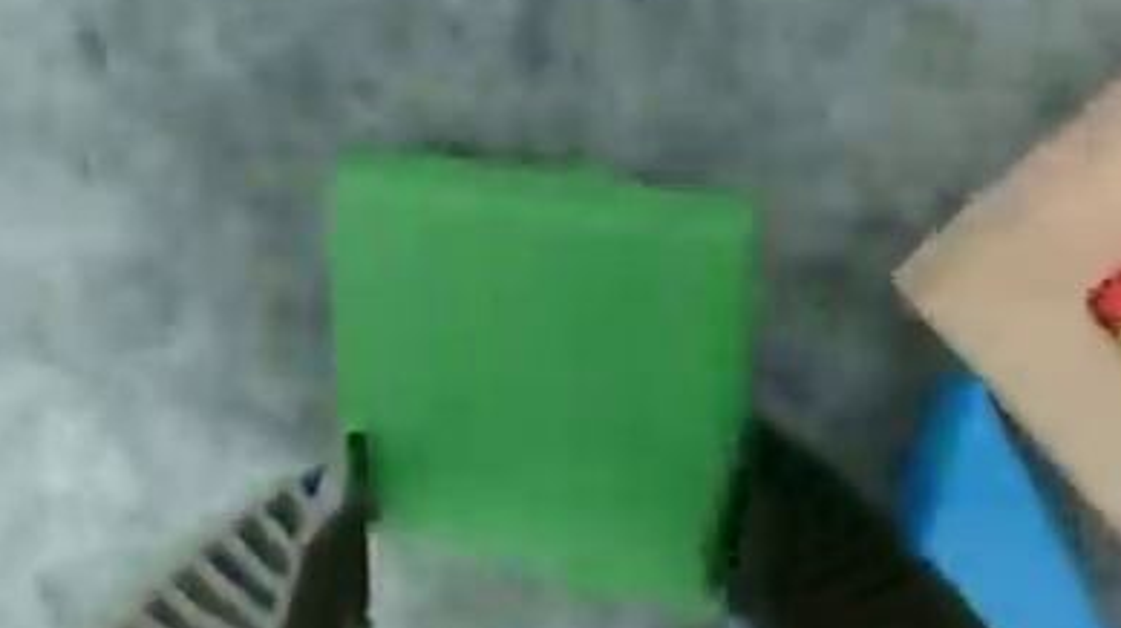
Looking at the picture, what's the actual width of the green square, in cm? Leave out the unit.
3.5
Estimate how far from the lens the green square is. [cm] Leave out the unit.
10.6
